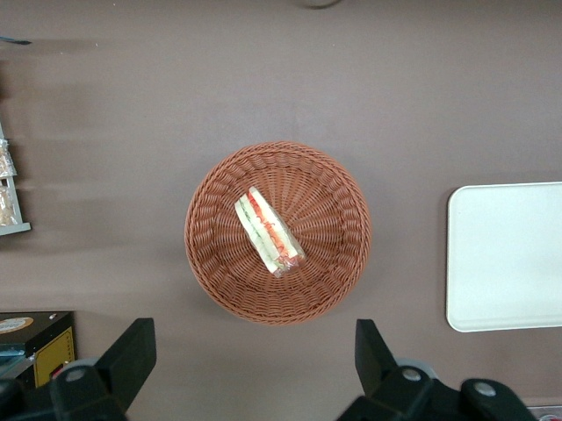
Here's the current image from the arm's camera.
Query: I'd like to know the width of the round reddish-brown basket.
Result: Probably around 29.3 centimeters.
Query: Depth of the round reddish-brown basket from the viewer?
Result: Its depth is about 56.5 centimeters.
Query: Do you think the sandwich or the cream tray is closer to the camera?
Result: The sandwich, I think.
